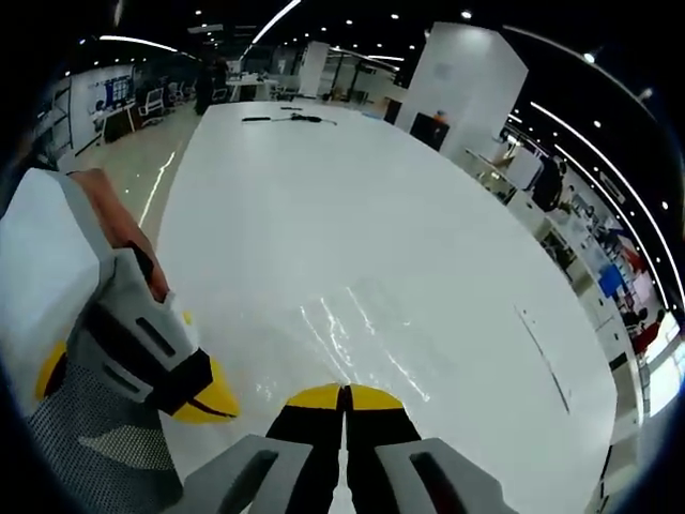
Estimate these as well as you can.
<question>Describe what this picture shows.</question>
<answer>A fisheye view from a gripper looks along a long, glossy, mostly bare table in a large office, with another gripper at the left and desks, chairs and ceiling lights in the background.</answer>
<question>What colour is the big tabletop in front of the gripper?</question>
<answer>The tabletop is white.</answer>
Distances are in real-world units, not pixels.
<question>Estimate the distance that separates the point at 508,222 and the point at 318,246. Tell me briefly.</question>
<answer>Estimated: 32.2 inches.</answer>
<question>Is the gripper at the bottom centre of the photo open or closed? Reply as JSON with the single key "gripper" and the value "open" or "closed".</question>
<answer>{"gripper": "closed"}</answer>
